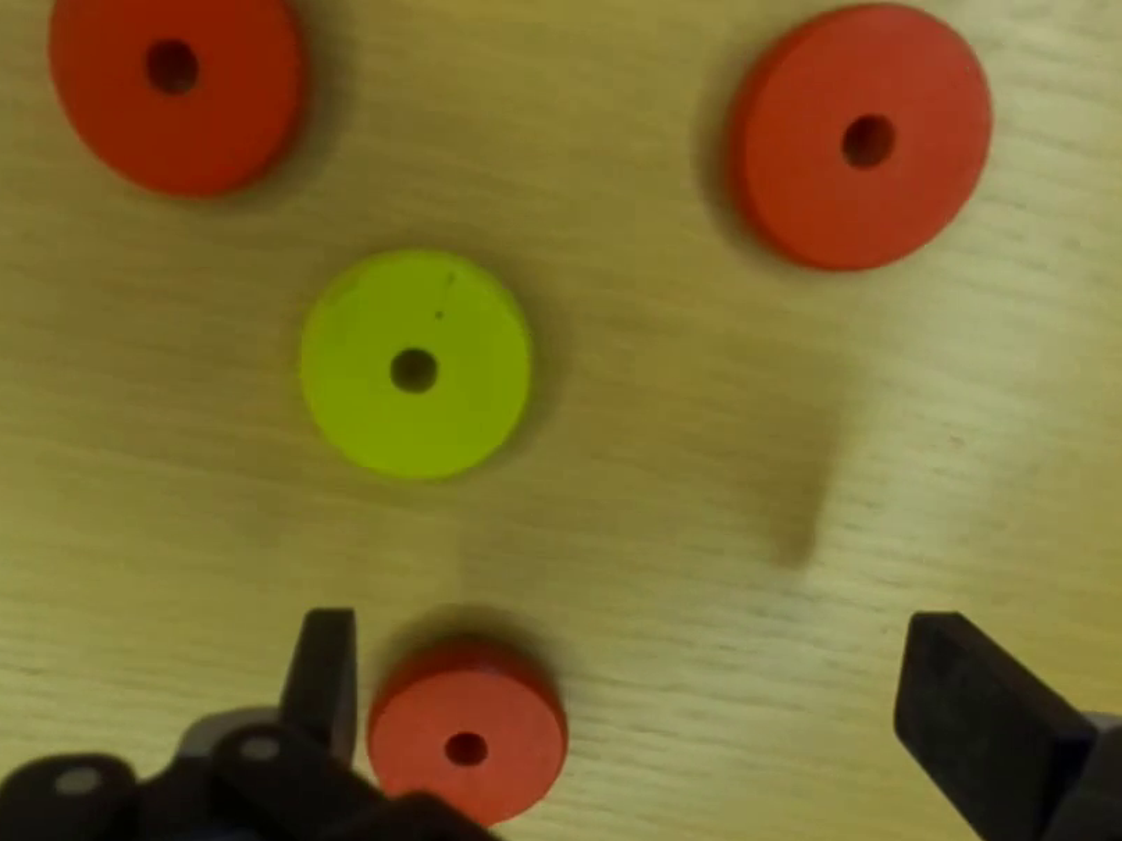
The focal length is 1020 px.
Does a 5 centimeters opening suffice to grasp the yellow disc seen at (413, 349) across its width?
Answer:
Yep.
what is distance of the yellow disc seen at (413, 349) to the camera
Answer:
Around 16.3 centimeters.
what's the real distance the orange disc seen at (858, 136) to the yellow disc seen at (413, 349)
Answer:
Around 7.4 centimeters.
